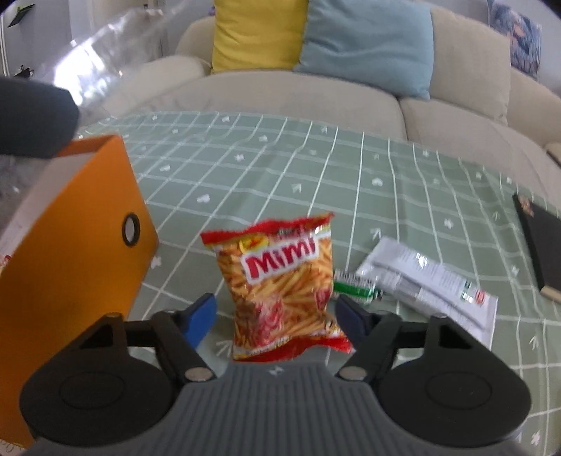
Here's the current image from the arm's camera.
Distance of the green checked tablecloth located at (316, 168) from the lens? about 33.6 cm
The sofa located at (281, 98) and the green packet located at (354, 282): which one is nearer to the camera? the green packet
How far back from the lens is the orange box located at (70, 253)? about 11.9 cm
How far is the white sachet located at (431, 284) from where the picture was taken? about 19.0 cm
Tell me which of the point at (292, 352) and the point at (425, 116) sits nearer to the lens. the point at (292, 352)
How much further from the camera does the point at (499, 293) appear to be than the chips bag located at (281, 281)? about 3.6 cm
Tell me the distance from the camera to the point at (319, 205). about 28.2 cm
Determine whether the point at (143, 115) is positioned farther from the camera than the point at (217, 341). yes
